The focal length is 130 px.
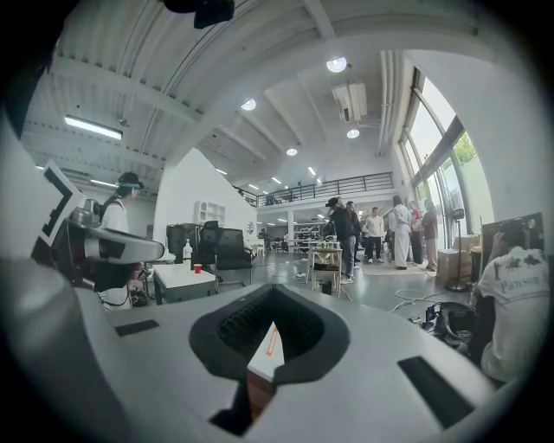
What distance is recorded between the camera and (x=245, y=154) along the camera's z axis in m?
7.491

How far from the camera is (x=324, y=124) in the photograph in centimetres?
490.5

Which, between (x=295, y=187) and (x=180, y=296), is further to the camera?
(x=295, y=187)

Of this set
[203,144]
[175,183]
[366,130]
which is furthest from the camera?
[203,144]

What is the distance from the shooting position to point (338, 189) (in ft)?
19.117

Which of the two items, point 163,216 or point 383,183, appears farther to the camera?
point 383,183

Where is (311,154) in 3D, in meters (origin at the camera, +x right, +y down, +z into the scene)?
(1.859, -3.582, 6.586)

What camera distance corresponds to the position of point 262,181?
8.148m

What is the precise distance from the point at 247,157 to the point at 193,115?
680.0 centimetres

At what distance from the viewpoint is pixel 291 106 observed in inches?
172.58

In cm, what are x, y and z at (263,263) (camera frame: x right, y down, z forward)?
(-43.7, 141.0, 410.4)

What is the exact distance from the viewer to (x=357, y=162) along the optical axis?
5.276m

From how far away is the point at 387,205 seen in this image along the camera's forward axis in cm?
483.9

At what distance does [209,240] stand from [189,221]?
166.7 cm

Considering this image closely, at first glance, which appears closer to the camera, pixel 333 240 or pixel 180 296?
pixel 180 296

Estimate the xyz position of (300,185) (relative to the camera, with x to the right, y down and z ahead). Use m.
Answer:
(1.306, -1.899, 7.017)

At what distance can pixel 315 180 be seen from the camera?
6593mm

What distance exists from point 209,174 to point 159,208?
2295 mm

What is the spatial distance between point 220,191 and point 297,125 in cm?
465.3

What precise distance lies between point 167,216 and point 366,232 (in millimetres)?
5470

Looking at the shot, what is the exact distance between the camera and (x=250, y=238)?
5.289 m

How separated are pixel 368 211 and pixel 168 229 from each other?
733.8 centimetres

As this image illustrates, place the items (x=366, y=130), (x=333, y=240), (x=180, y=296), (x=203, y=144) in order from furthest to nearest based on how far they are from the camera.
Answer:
1. (x=203, y=144)
2. (x=366, y=130)
3. (x=333, y=240)
4. (x=180, y=296)
